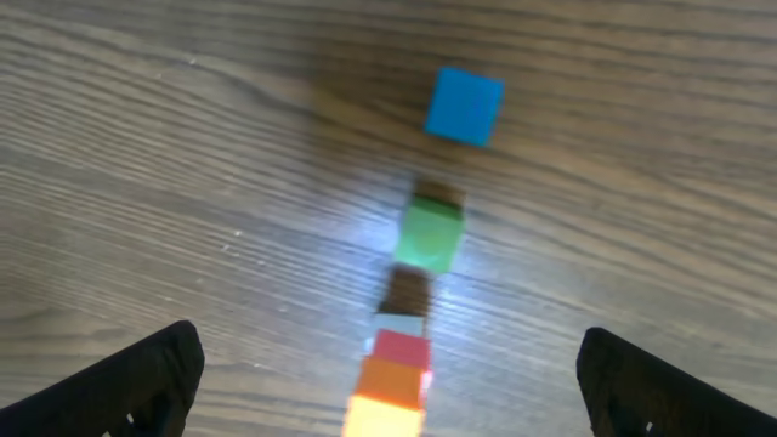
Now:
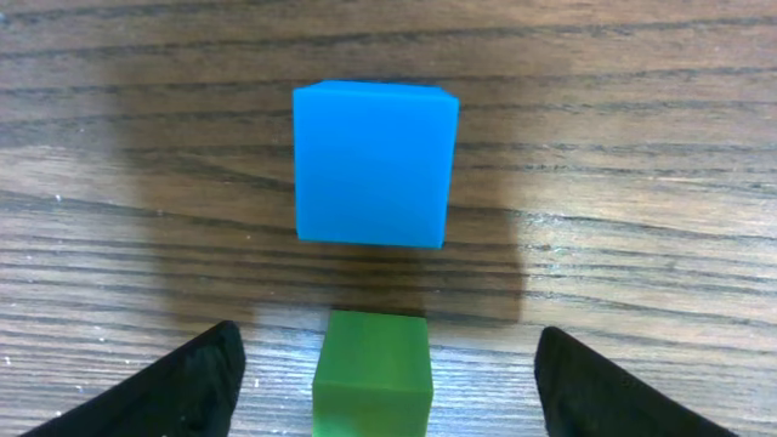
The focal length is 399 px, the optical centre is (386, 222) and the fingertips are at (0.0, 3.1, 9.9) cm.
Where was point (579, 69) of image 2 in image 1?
[558, 92]
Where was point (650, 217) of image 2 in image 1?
[586, 174]
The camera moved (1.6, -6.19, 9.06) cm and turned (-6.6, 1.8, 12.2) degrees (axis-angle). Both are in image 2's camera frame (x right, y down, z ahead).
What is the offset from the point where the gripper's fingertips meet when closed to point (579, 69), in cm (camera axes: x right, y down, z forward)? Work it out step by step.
Same point in image 1: (558, 92)
Lens distortion: small
With the camera's turn undone = (558, 92) rotated by (6.6, -1.8, -12.2) degrees = (514, 7)
Disparity in x = 514 - 579 = -65 px
Pixels from centre = 514 - 386 = 128 px
Depth = (focal length * move right - pixels from centre * move ahead) / disparity = (399 * 1.6 - 128 * 9.06) / (-65) = (638.4 - 1159.68) / (-65) = -521.28 / (-65) = 8.0 cm
Right of the camera = (x - centre x) * depth / focal length = (579 - 386) * 8.0 / 399 = 3.9 cm
Down from the camera = (y - centre y) * depth / focal length = (69 - 222) * 8.0 / 399 = -3.1 cm
Offset = (right, down, depth) - fingertips = (3.9, -3.1, 8.0) - (0.0, 3.1, 9.9) = (3.9, -6.2, -1.9) cm
Between the fingers? no
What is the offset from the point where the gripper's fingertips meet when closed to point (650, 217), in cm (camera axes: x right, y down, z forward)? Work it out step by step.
Same point in image 1: (586, 174)
Lens distortion: small
With the camera's turn undone = (586, 174) rotated by (6.6, -1.8, -12.2) degrees = (556, 87)
Disparity in y = 87 - 217 = -130 px
Pixels from centre = 87 - 222 = -135 px
Depth = (focal length * move down - pixels from centre * move ahead) / disparity = (399 * (-6.19) - (-135) * 9.06) / (-130) = (-2469.81 - (-1223.1)) / (-130) = -1246.71 / (-130) = 9.6 cm
Right of the camera = (x - centre x) * depth / focal length = (650 - 386) * 9.6 / 399 = 6.4 cm
Down from the camera = (y - centre y) * depth / focal length = (217 - 222) * 9.6 / 399 = -0.1 cm
Offset = (right, down, depth) - fingertips = (6.4, -0.1, 9.6) - (0.0, 3.1, 9.9) = (6.4, -3.2, -0.3) cm
Between the fingers? no
